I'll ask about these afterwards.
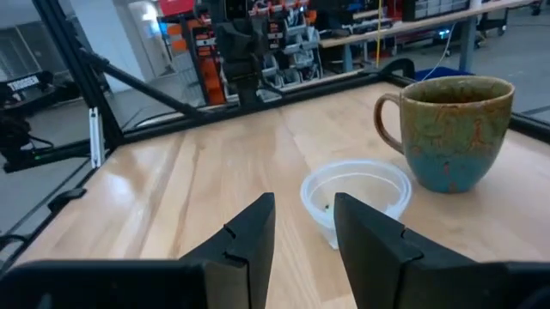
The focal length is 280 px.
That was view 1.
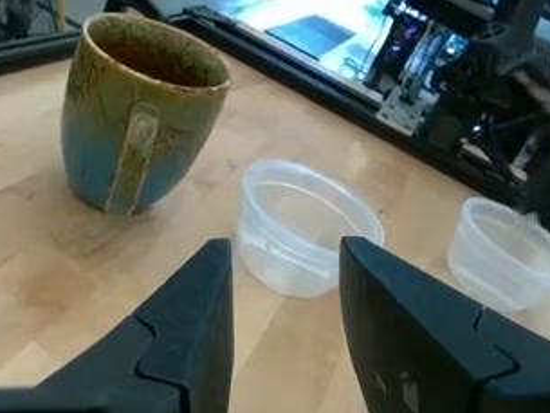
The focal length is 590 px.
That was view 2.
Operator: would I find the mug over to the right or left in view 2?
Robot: left
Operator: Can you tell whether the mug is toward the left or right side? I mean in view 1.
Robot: right
